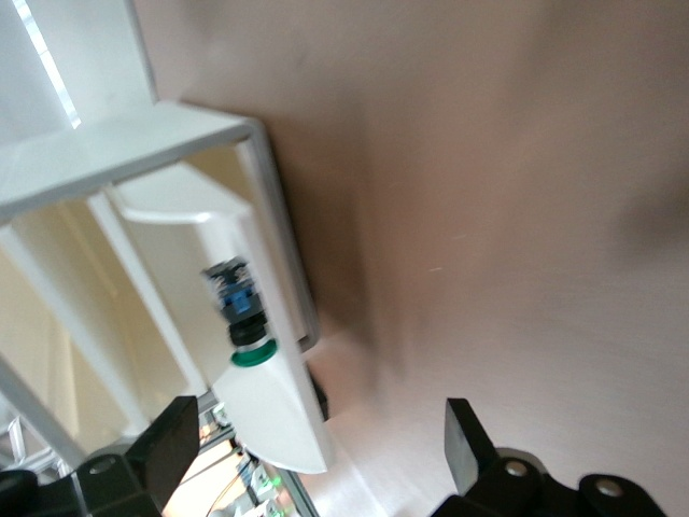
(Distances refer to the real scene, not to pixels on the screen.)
Between point column 160, row 29 and point column 521, row 455, what's the distance? Round it. 0.66 meters
Which one is deeper in the image, point column 244, row 340 or point column 422, row 59? point column 244, row 340
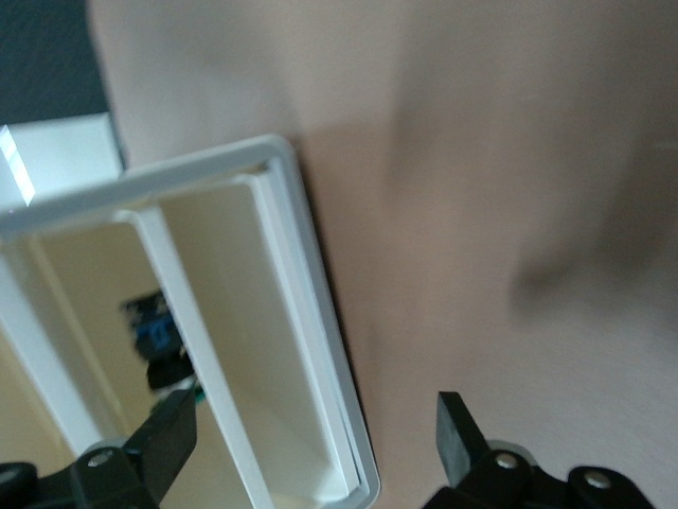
Between point column 370, row 83 and point column 593, row 373, what's the distance? Round it. 0.15 meters
Which one is deeper in the image, point column 370, row 83 or point column 652, row 327? point column 370, row 83
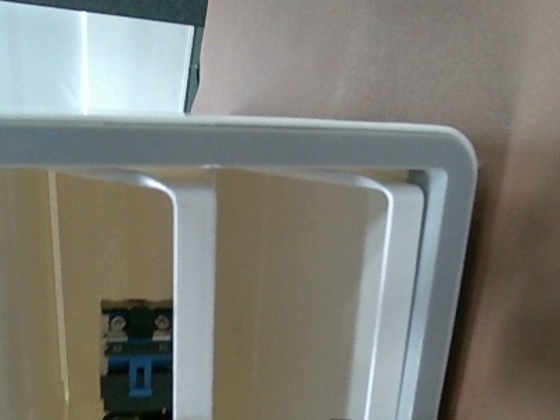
Between point column 294, row 68 and point column 204, row 327, what's the distance? Round it. 0.23 meters
Which one is deeper in the image, point column 521, row 286 or point column 294, row 68? point column 294, row 68
